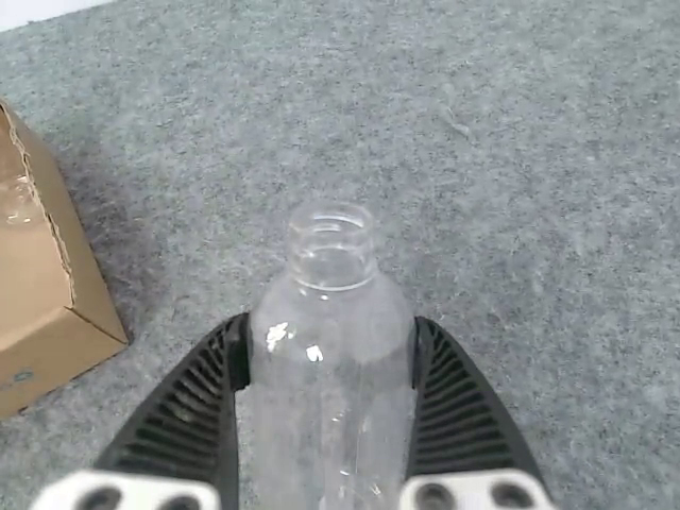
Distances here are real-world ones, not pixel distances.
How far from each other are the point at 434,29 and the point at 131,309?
0.923 ft

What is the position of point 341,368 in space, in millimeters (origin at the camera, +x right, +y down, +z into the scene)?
(-2, 29, 126)

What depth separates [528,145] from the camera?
0.965ft

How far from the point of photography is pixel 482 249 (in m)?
0.263

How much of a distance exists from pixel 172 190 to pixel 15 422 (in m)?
0.150

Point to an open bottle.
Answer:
(330,277)

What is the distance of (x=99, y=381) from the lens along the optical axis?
24.7 cm

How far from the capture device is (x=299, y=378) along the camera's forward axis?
0.420 feet

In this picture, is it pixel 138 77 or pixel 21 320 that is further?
pixel 138 77

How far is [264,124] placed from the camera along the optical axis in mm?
322

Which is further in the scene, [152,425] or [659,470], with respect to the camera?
[659,470]

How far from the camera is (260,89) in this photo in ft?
1.109

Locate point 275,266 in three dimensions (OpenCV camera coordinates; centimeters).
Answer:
(-4.2, 0.6, 26.9)

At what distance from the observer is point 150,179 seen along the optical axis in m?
0.308

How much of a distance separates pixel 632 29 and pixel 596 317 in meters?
0.224

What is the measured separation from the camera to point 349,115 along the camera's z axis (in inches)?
12.56

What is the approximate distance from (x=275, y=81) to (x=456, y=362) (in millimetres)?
284

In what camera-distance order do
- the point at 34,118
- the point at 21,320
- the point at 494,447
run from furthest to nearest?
the point at 34,118, the point at 21,320, the point at 494,447
